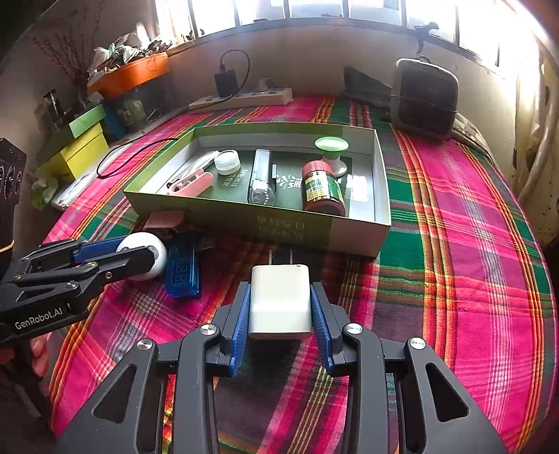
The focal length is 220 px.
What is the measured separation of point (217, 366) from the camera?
0.06 m

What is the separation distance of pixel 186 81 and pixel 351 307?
28.34 inches

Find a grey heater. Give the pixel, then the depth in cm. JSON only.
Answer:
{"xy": [425, 98], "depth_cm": 22.3}

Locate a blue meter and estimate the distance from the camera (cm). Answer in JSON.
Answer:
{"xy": [182, 274], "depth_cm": 13.6}

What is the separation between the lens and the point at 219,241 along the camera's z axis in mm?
169

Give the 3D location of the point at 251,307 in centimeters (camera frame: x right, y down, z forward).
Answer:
(-1.4, 3.8, 10.5)

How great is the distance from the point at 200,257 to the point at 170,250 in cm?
2.4

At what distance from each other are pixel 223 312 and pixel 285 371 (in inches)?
2.02

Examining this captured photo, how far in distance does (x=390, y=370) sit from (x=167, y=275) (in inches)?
5.74

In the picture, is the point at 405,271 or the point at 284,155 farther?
the point at 284,155

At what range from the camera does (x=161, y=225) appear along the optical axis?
0.16m

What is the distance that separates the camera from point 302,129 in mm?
229

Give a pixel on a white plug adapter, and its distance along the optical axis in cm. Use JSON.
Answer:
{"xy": [280, 302], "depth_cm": 10.5}

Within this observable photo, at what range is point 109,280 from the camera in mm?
102

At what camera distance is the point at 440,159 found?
0.759 feet

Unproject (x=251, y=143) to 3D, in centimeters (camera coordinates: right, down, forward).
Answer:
(-3.5, -11.9, 26.1)

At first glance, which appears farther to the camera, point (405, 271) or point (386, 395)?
point (405, 271)

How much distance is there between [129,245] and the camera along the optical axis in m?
0.14

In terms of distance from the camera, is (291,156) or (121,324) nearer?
(121,324)

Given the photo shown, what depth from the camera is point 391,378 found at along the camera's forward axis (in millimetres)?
90
